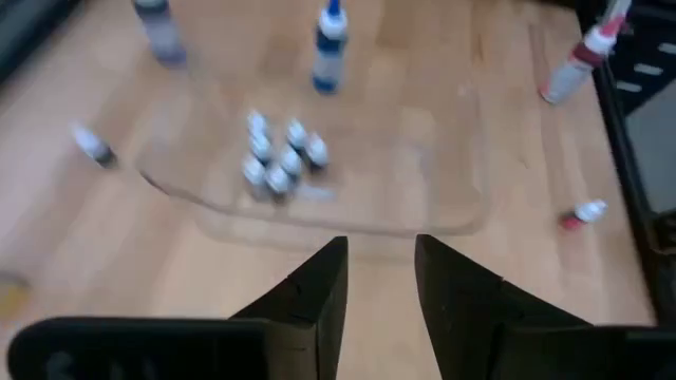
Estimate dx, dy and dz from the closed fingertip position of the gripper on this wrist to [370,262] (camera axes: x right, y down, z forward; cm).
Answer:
(1.8, 4.6, 21.6)

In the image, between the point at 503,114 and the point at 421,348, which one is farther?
the point at 503,114

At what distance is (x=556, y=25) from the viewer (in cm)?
57.1

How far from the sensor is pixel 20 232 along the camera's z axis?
29.8cm

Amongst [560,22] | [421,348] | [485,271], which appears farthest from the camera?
[560,22]

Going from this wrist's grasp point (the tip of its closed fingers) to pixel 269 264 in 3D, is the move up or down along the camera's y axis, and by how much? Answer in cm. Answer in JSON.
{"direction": "down", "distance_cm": 4.5}

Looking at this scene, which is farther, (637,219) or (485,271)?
(637,219)

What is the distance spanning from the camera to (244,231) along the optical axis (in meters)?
0.325

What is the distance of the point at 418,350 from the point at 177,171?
28.7cm

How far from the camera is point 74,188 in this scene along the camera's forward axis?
0.324 m

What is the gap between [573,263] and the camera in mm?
354

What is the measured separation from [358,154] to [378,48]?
19.1cm

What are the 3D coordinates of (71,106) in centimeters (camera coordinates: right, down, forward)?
(-29.4, -9.6, 36.9)

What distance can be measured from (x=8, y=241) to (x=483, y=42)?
616mm

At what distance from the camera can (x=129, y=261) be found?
0.298 meters

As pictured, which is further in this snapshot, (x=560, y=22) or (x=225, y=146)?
(x=560, y=22)

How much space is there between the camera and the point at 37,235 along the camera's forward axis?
298 mm

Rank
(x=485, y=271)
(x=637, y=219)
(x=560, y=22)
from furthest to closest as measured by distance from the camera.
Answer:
(x=560, y=22) > (x=637, y=219) > (x=485, y=271)

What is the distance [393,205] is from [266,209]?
5.12 inches

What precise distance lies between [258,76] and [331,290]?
1.316ft

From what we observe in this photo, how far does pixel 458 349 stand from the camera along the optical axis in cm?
7.5

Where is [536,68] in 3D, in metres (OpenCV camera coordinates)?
(0.291, -0.189, 0.507)

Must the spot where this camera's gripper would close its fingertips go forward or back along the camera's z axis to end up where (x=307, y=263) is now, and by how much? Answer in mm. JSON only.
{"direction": "back", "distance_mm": 25}

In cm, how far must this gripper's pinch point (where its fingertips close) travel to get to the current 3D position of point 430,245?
1.9

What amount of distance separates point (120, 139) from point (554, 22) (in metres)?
0.675

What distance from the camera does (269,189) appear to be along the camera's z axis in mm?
347

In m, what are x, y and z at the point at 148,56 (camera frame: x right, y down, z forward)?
(-0.238, -0.170, 0.419)
